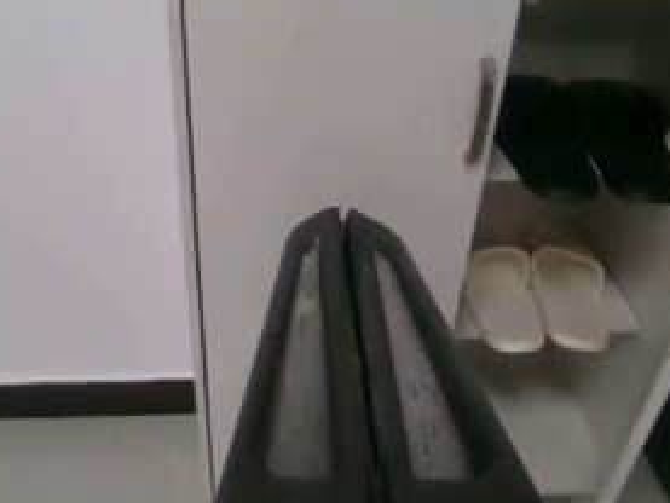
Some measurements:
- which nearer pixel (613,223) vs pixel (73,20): Pixel (73,20)
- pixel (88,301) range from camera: 100 cm
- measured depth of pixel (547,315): 85 cm
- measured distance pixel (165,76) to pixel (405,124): 34 cm
